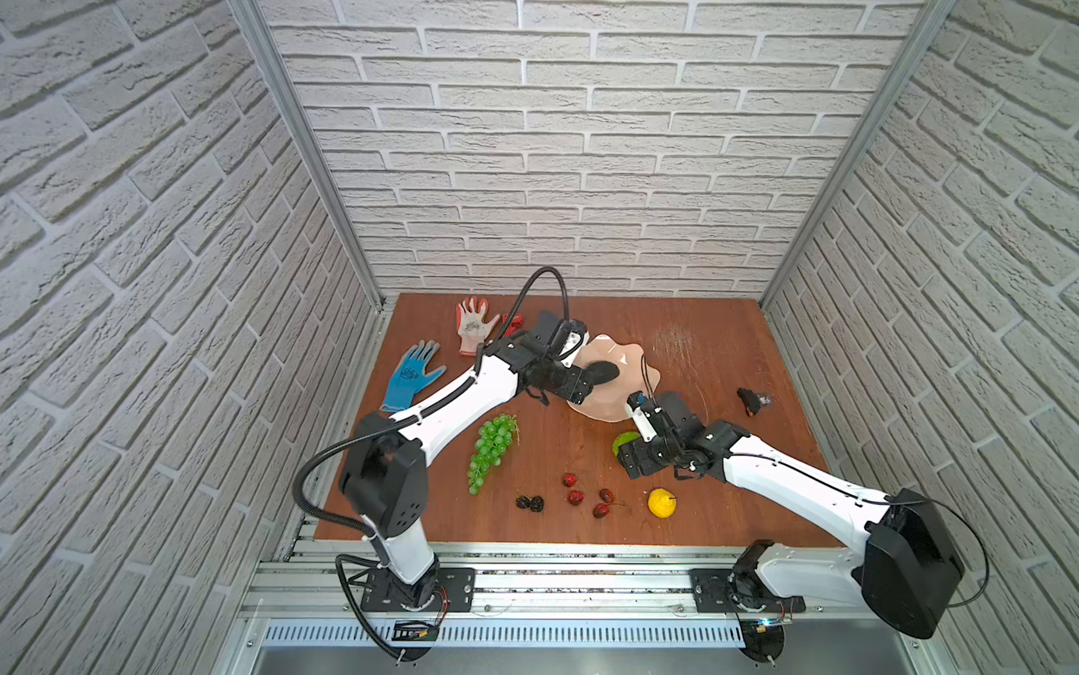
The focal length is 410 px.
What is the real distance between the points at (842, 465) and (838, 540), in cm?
59.4
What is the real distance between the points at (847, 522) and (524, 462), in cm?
61.0
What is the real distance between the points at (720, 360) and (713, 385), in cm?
9.2
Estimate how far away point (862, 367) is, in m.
0.891
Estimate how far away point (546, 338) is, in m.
0.666
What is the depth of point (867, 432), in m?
0.876
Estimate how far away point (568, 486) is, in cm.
87.6
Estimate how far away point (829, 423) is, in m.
0.997
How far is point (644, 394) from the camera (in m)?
0.781
